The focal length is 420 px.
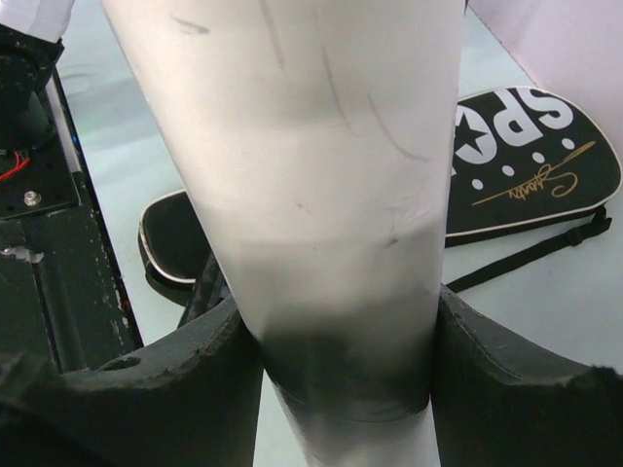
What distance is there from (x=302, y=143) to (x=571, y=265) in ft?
1.90

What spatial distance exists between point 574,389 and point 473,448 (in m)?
0.05

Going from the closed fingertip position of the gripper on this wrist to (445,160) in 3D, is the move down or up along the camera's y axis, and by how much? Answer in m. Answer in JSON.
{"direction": "up", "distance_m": 0.032}

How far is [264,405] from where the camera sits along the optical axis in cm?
38.4

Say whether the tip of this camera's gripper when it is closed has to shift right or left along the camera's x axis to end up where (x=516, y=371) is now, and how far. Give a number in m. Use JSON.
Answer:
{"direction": "right", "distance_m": 0.021}

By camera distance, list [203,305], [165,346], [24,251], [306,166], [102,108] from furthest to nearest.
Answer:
[102,108] → [24,251] → [203,305] → [165,346] → [306,166]

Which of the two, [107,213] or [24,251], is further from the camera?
[107,213]

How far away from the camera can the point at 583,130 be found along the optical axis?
2.071 ft

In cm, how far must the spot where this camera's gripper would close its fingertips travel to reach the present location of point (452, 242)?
38.2

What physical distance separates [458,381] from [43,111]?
1.637ft

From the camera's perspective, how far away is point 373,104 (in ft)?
0.20

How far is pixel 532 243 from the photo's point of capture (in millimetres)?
527

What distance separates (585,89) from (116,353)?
75.7 centimetres

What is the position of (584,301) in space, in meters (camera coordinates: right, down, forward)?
(0.348, 0.086, 0.502)

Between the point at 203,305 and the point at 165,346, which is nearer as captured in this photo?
the point at 165,346

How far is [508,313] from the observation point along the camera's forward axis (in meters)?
0.47

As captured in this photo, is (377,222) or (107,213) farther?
(107,213)

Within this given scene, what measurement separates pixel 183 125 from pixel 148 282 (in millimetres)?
381

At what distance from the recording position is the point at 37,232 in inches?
16.56

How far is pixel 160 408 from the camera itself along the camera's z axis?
6.3cm

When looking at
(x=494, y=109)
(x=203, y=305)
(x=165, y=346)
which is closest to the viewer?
(x=165, y=346)

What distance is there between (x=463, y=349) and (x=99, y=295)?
390mm

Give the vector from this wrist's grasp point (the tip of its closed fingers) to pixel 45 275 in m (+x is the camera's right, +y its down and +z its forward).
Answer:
(-0.255, 0.021, 0.254)

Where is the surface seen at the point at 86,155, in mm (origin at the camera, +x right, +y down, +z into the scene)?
(-243, -85, 474)

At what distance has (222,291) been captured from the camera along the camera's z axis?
397 mm

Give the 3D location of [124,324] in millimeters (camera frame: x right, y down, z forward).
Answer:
(-169, 83, 394)

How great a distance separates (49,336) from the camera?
0.38m
